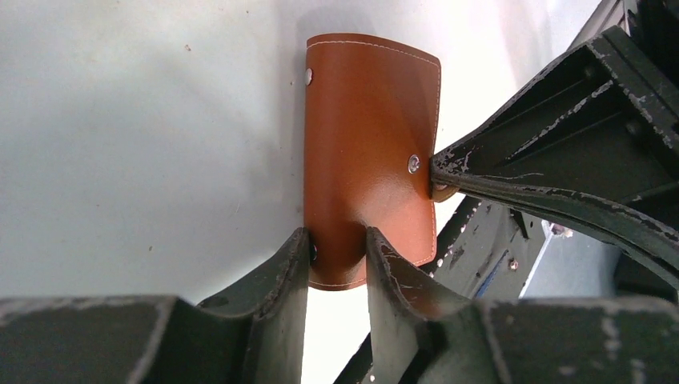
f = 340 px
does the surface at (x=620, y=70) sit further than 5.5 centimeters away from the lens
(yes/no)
Yes.

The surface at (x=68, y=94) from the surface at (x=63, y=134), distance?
1.2 centimeters.

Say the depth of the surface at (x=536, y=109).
14.3 centimeters.

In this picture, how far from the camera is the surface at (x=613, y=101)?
11.8 centimeters.

